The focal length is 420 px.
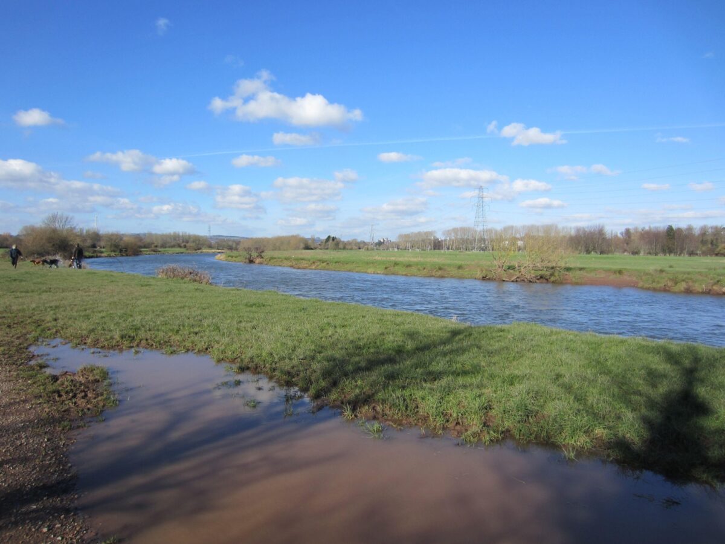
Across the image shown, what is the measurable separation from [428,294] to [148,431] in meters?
21.6

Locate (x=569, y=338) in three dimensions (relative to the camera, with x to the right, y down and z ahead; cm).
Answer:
(466, 150, 941)

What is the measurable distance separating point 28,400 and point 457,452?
5858 mm

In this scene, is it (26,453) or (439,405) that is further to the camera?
(439,405)

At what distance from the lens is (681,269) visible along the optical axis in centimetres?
3594

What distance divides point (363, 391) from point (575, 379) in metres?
3.33

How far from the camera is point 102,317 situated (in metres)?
11.6

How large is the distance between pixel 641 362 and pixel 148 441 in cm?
784

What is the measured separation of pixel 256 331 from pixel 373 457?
5879 millimetres

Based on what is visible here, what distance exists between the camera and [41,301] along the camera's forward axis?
14.3 metres

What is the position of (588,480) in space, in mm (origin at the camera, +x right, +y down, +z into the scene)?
(2387, 2208, 4422)

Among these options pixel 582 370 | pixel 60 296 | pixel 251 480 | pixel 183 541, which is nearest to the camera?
pixel 183 541

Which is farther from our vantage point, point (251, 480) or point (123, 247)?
point (123, 247)

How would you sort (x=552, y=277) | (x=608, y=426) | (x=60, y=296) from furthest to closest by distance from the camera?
(x=552, y=277) > (x=60, y=296) > (x=608, y=426)

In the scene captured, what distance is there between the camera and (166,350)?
8.93 metres

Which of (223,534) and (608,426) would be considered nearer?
(223,534)

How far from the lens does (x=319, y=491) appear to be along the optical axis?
411 cm

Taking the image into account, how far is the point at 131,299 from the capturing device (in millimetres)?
14797

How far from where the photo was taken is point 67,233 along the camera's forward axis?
158 ft

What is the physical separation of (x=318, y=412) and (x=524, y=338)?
547 centimetres

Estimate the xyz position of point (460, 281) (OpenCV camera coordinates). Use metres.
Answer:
(8.21, 0.83, 34.94)

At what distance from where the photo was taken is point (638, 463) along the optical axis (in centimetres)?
472

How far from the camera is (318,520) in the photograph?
3.68 metres
